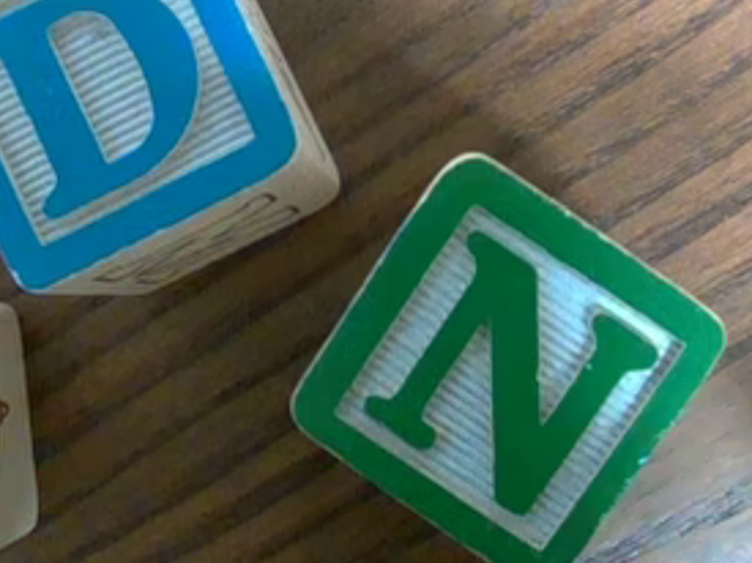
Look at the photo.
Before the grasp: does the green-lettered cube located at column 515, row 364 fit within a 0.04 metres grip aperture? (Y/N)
Y
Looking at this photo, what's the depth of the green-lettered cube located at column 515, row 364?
Somewhere near 0.079 metres.
